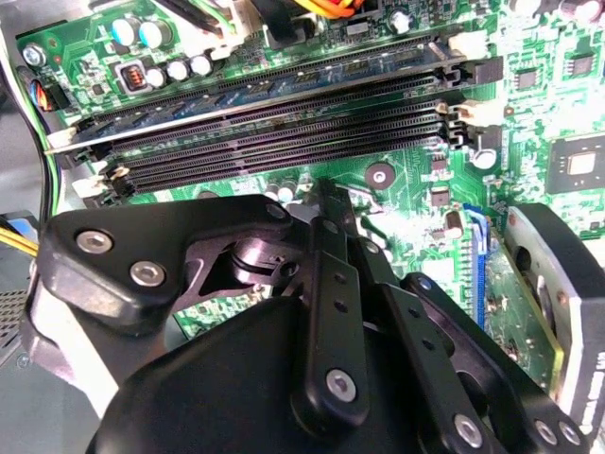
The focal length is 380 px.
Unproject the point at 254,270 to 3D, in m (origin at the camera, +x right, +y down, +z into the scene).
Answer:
(-0.014, 0.013, 0.112)

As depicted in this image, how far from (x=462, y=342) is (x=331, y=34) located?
0.342 ft

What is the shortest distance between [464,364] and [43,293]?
0.329 ft

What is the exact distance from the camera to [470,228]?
15.7cm

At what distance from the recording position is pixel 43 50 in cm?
14.0

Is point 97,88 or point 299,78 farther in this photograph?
point 97,88

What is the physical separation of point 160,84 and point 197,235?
0.071m

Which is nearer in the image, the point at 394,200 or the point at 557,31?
the point at 557,31

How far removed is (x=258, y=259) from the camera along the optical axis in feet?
0.361

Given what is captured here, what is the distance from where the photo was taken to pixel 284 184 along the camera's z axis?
155mm

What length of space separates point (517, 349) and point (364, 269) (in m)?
0.060

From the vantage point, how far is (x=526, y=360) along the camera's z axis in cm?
11.6

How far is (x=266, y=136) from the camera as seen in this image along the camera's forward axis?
14.1 cm

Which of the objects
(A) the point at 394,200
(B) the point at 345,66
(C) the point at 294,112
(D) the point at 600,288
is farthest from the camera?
(A) the point at 394,200

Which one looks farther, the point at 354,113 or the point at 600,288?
the point at 354,113

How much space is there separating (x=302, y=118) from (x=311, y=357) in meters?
0.098

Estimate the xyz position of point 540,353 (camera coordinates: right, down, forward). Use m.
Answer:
(0.066, 0.036, 0.103)

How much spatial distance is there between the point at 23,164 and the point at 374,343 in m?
0.191

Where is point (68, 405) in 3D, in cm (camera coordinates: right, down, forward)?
(-9.6, 7.4, 15.2)

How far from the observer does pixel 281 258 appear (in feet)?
0.364

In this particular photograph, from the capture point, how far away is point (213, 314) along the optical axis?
0.211 m

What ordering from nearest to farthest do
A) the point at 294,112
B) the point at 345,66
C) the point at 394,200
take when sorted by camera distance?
the point at 345,66 → the point at 294,112 → the point at 394,200

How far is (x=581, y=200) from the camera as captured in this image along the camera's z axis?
143 millimetres
